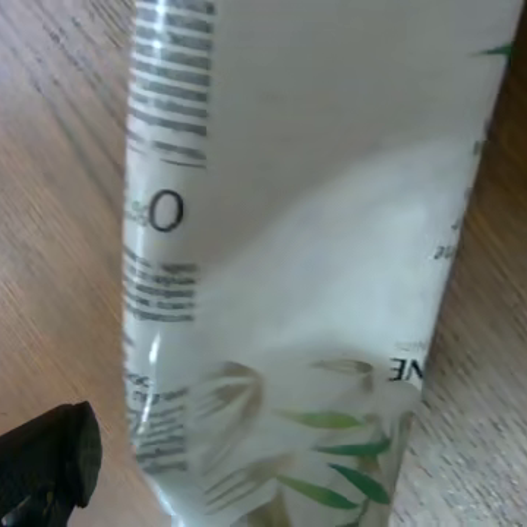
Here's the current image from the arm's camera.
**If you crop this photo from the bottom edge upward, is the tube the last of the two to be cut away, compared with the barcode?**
No

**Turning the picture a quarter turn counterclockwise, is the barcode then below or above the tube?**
Below

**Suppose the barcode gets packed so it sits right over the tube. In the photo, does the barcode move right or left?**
Right

